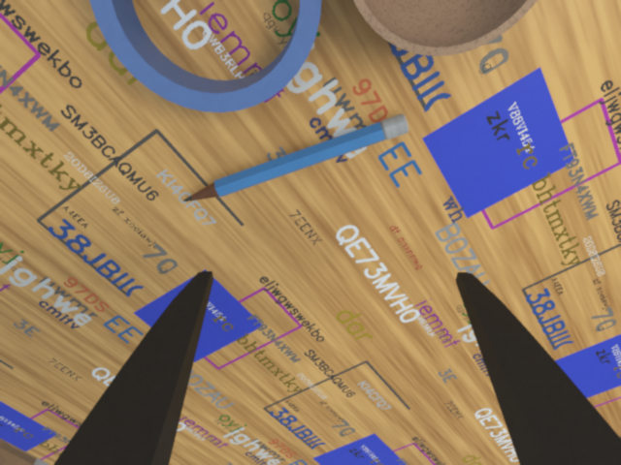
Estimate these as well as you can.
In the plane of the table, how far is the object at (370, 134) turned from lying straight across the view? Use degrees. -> 20 deg
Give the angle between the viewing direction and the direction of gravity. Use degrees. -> 33 deg
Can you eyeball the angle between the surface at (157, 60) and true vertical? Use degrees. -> 0 deg
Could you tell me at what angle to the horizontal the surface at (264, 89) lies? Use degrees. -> 0 deg
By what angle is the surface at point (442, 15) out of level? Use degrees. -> 52 deg
